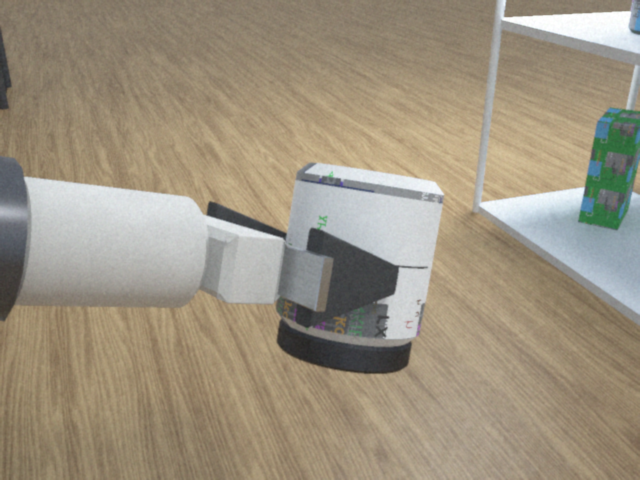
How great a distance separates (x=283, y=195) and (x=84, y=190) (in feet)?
2.90

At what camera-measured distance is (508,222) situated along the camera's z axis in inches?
40.66

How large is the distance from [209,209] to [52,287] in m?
0.13

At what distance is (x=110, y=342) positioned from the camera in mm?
764

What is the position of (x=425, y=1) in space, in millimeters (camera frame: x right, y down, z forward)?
(550, -1243, 3555)

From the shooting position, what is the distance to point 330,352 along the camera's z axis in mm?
348

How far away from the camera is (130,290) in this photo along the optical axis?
0.924 ft

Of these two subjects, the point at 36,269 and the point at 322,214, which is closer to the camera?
the point at 36,269

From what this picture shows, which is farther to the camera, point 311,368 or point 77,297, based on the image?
point 311,368

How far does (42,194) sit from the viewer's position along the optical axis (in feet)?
0.86

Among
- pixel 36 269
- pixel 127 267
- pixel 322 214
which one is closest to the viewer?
pixel 36 269

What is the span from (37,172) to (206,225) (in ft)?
3.47

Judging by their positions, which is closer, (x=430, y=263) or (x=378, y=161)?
(x=430, y=263)

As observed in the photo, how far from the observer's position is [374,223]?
1.108ft

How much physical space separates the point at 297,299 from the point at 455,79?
5.791ft

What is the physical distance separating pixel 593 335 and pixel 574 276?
5.22 inches

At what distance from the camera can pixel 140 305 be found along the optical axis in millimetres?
295

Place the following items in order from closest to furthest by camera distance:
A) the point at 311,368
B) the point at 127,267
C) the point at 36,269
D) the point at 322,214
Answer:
the point at 36,269 → the point at 127,267 → the point at 322,214 → the point at 311,368

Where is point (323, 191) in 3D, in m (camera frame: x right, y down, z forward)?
(0.002, -0.025, 0.345)

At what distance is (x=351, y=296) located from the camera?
1.033 feet

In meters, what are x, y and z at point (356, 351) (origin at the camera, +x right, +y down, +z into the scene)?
(0.019, 0.057, 0.347)

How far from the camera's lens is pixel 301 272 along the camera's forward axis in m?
0.30

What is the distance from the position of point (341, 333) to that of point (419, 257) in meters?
0.06
